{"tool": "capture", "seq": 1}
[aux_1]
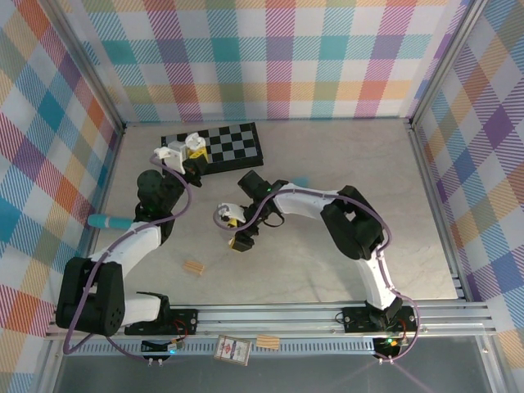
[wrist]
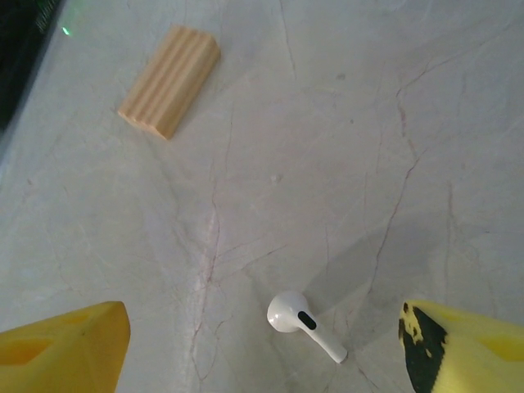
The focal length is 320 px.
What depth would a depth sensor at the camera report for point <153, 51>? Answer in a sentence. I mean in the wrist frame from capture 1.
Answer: Judging by eye, point <153, 51> is 198 mm from the camera.
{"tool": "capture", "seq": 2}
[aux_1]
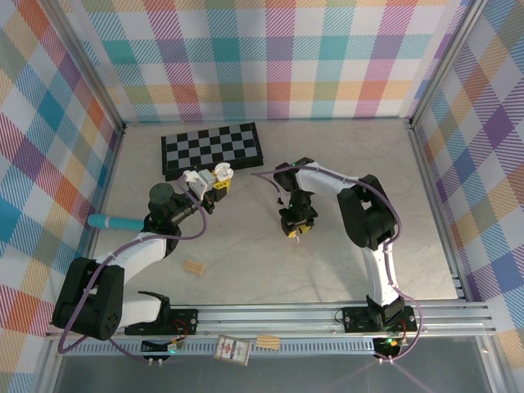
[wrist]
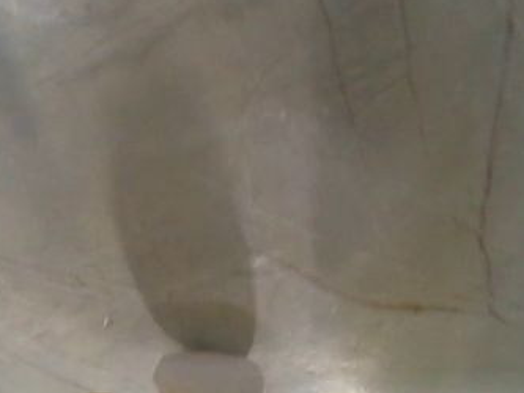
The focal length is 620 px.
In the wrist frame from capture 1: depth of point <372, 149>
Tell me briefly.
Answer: The camera's distance to point <372, 149> comes out to 142 mm.
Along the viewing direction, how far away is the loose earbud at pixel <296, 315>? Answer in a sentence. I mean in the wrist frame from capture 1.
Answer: From the lens, the loose earbud at pixel <296, 315> is about 119 mm away.
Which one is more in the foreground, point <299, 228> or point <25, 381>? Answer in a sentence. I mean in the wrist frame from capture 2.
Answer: Between point <299, 228> and point <25, 381>, the one closer to the camera is point <299, 228>.
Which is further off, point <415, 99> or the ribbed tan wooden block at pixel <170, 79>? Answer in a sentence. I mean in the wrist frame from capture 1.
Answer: Of the pair point <415, 99> and the ribbed tan wooden block at pixel <170, 79>, the one farther out is the ribbed tan wooden block at pixel <170, 79>.
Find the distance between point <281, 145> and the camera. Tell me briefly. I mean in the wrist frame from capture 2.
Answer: The distance from the camera to point <281, 145> is 69 mm.
